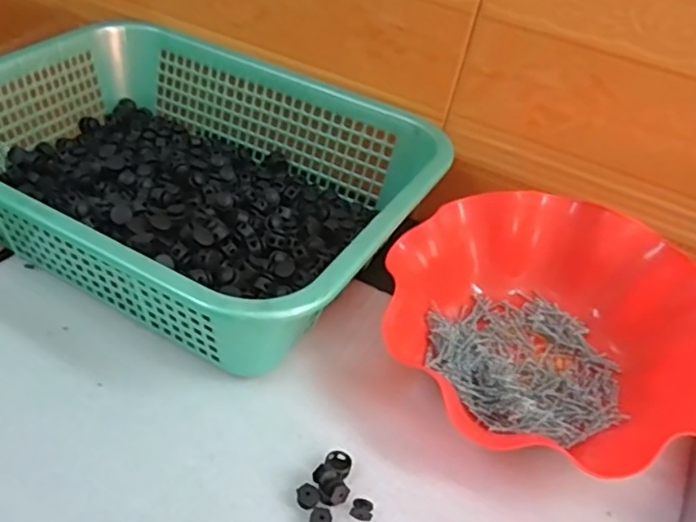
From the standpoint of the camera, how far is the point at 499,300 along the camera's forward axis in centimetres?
51.9

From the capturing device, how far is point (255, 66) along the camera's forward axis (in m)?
0.617

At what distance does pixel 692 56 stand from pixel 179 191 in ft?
1.288

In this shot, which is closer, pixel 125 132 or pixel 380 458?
pixel 380 458

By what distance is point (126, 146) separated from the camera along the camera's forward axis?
2.011 ft

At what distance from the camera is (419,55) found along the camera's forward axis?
1.820 ft

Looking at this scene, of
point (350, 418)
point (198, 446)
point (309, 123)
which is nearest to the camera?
point (198, 446)

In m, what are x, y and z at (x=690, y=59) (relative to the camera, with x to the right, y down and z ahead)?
(0.229, -0.134, 0.466)

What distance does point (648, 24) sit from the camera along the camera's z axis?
0.467 metres

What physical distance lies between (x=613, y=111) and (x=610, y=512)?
294 mm

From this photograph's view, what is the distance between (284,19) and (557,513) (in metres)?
0.473

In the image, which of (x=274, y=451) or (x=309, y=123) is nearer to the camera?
(x=274, y=451)

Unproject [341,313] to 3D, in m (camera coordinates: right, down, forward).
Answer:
(-0.007, 0.044, 0.501)

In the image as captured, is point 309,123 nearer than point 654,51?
No

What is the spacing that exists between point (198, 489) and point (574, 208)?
351mm

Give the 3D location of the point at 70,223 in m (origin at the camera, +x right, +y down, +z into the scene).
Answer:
(-0.182, -0.024, 0.394)

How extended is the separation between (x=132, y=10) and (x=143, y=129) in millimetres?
137

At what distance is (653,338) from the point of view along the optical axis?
0.476 metres

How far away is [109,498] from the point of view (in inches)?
13.88

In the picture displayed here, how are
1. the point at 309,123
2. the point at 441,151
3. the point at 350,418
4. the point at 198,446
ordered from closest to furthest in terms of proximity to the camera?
1. the point at 198,446
2. the point at 350,418
3. the point at 441,151
4. the point at 309,123

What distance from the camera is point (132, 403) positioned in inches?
16.21

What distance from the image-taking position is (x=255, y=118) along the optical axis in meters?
0.639

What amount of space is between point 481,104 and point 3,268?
417mm
